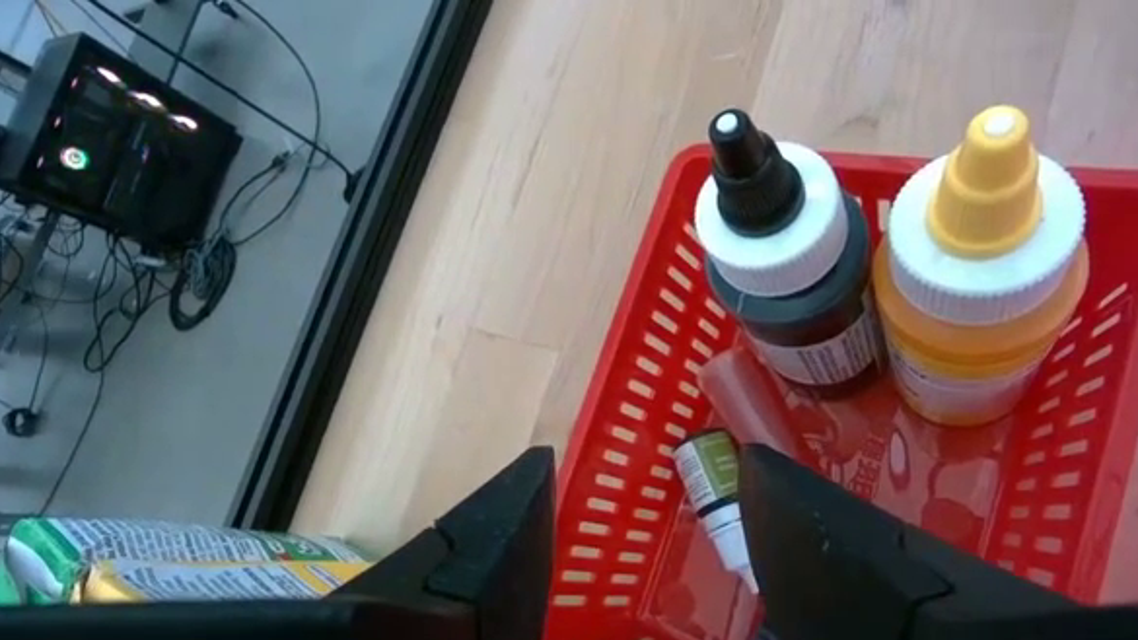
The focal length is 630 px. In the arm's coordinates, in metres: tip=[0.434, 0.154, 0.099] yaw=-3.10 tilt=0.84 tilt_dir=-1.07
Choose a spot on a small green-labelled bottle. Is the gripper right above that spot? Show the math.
Small green-labelled bottle: pixel (714, 495)
Where the gripper would land: (763, 525)
Error right in the image ≈ -0.009 m
Error up in the image ≈ 0.007 m
Image right, in the arm's axes = (cos(yaw), sin(yaw)) = (cos(-3.10), sin(-3.10)) = (-0.999, -0.042)
Image up, in the arm's axes = (-sin(yaw), cos(yaw)) = (0.042, -0.999)
Move = error right × image right + error up × image up = -0.009 × (-0.999, -0.042) + 0.007 × (0.042, -0.999) = (0.009, -0.007) m
Goal = tip + move = (0.434, 0.154) + (0.009, -0.007) = (0.443, 0.147) m
Distance to move = √(0.009² + (-0.007)²) = 0.011 m
Lined up (within 0.02 m)? 0.011 < 0.02, so yes
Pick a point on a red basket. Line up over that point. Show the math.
Red basket: pixel (1096, 417)
Where the gripper would land: (763, 525)
Error right in the image ≈ 0.078 m
Error up in the image ≈ 0.012 m
Image right, in the arm's axes = (cos(yaw), sin(yaw)) = (cos(-3.10), sin(-3.10)) = (-0.999, -0.042)
Image up, in the arm's axes = (-sin(yaw), cos(yaw)) = (0.042, -0.999)
Move = error right × image right + error up × image up = 0.078 × (-0.999, -0.042) + 0.012 × (0.042, -0.999) = (-0.077, -0.015) m
Goal = tip + move = (0.434, 0.154) + (-0.077, -0.015) = (0.357, 0.139) m
Distance to move = √((-0.077)² + (-0.015)²) = 0.078 m
Lined up before moving (within 0.02 m)? 0.078 ≥ 0.02, so no
